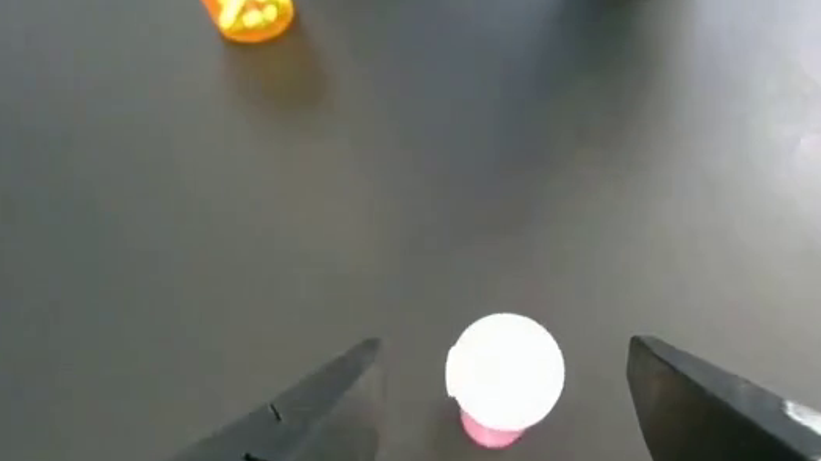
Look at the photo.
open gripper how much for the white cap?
For the white cap, the width is 1.1 inches.
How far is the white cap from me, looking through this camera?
The distance from the camera to the white cap is 4.6 inches.
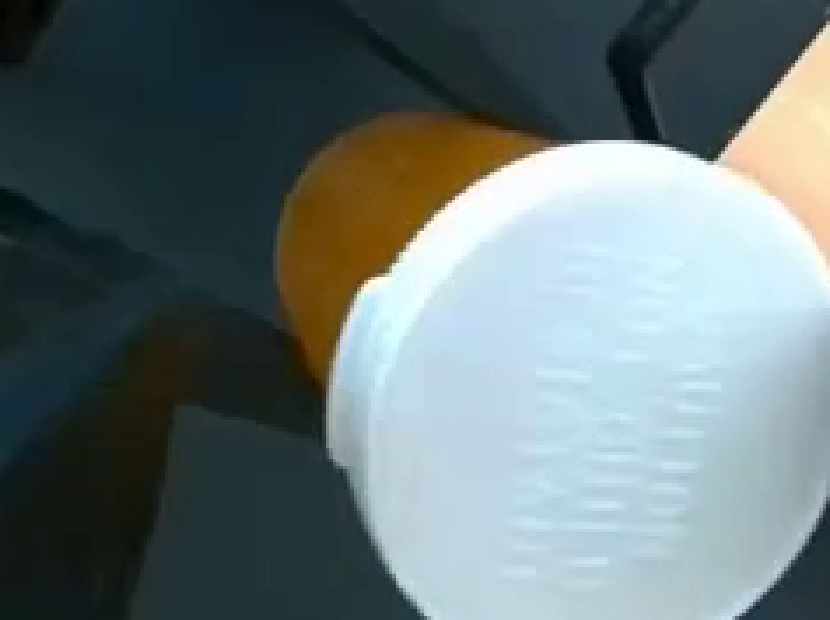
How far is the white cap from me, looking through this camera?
The distance from the camera to the white cap is 3.5 inches.
